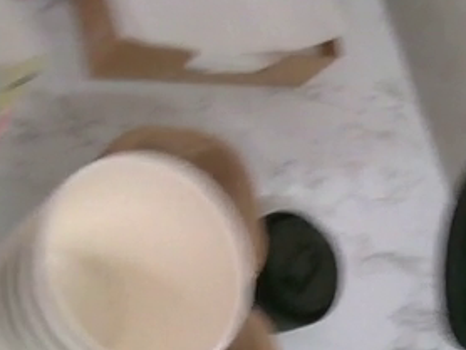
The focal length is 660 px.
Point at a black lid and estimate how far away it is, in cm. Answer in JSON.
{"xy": [297, 277], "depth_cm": 48.1}
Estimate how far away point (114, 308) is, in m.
0.338
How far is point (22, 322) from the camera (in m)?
0.255
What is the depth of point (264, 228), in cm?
47.8
